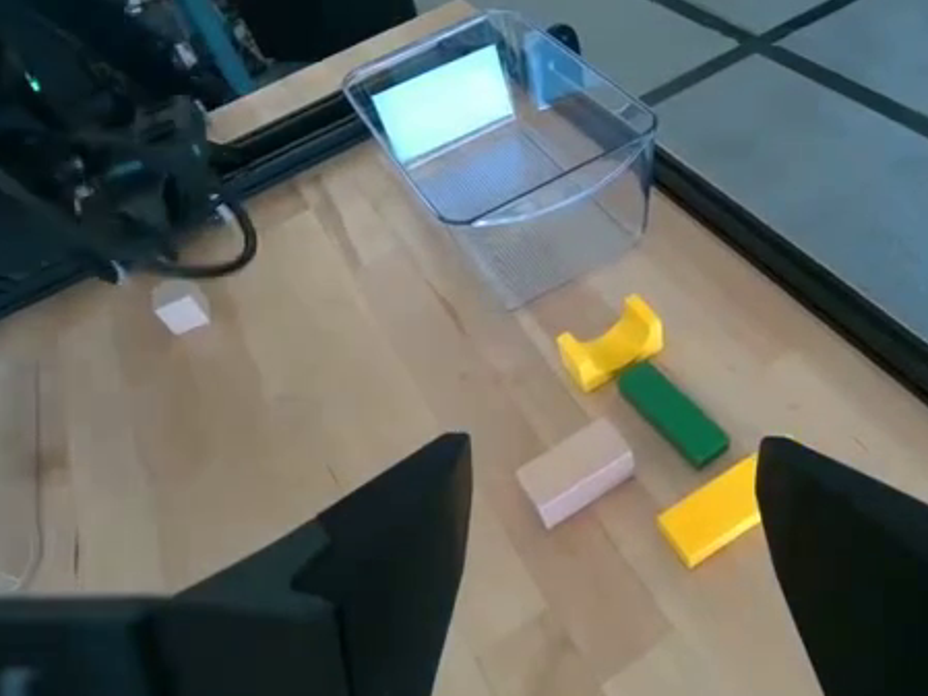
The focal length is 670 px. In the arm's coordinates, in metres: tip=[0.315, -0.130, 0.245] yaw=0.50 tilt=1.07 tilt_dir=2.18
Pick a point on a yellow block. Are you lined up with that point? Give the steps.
Yellow block: pixel (709, 515)
Where the gripper would land if lowered vertically: below the picture
Gap right in the picture ~ 0.029 m
Gap up in the picture ~ 0.107 m
Picture right, in the arm's axes = (cos(yaw), sin(yaw)) = (cos(0.50), sin(0.50)) = (0.878, 0.479)
Picture up, in the arm's axes = (-sin(yaw), cos(yaw)) = (-0.479, 0.878)
Move = gap right * picture right + gap up * picture up = 0.029 * (0.878, 0.479) + 0.107 * (-0.479, 0.878) = (-0.026, 0.108) m
New position = tip + move = (0.315, -0.130) + (-0.026, 0.108) = (0.289, -0.022) m
Distance to move = sqrt((-0.026)**2 + 0.108**2) = 0.111 m
Lined up (within 0.02 m)? 0.111 >= 0.02, so no
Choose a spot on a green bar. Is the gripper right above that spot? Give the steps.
Green bar: pixel (672, 416)
Where the gripper would land if lowered vertically: below the picture
Gap right in the picture ~ 0.017 m
Gap up in the picture ~ 0.172 m
Picture right, in the arm's axes = (cos(yaw), sin(yaw)) = (cos(0.50), sin(0.50)) = (0.878, 0.479)
Picture up, in the arm's axes = (-sin(yaw), cos(yaw)) = (-0.479, 0.878)
Move = gap right * picture right + gap up * picture up = 0.017 * (0.878, 0.479) + 0.172 * (-0.479, 0.878) = (-0.067, 0.159) m
New position = tip + move = (0.315, -0.130) + (-0.067, 0.159) = (0.248, 0.029) m
Distance to move = sqrt((-0.067)**2 + 0.159**2) = 0.173 m
Lined up (within 0.02 m)? 0.173 >= 0.02, so no
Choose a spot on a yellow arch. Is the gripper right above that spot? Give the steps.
Yellow arch: pixel (610, 345)
Where the gripper would land if lowered vertically: below the picture
Gap right in the picture ~ -0.016 m
Gap up in the picture ~ 0.227 m
Picture right, in the arm's axes = (cos(yaw), sin(yaw)) = (cos(0.50), sin(0.50)) = (0.878, 0.479)
Picture up, in the arm's axes = (-sin(yaw), cos(yaw)) = (-0.479, 0.878)
Move = gap right * picture right + gap up * picture up = -0.016 * (0.878, 0.479) + 0.227 * (-0.479, 0.878) = (-0.123, 0.192) m
New position = tip + move = (0.315, -0.130) + (-0.123, 0.192) = (0.192, 0.062) m
Distance to move = sqrt((-0.123)**2 + 0.192**2) = 0.228 m
Lined up (within 0.02 m)? 0.228 >= 0.02, so no
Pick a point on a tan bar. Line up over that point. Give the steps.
Tan bar: pixel (575, 476)
Where the gripper would land if lowered vertically: below the picture
Gap right in the picture ~ -0.040 m
Gap up in the picture ~ 0.130 m
Picture right, in the arm's axes = (cos(yaw), sin(yaw)) = (cos(0.50), sin(0.50)) = (0.878, 0.479)
Picture up, in the arm's axes = (-sin(yaw), cos(yaw)) = (-0.479, 0.878)
Move = gap right * picture right + gap up * picture up = -0.040 * (0.878, 0.479) + 0.130 * (-0.479, 0.878) = (-0.097, 0.095) m
New position = tip + move = (0.315, -0.130) + (-0.097, 0.095) = (0.218, -0.035) m
Distance to move = sqrt((-0.097)**2 + 0.095**2) = 0.136 m
Lined up already (within 0.02 m)? 0.136 >= 0.02, so no
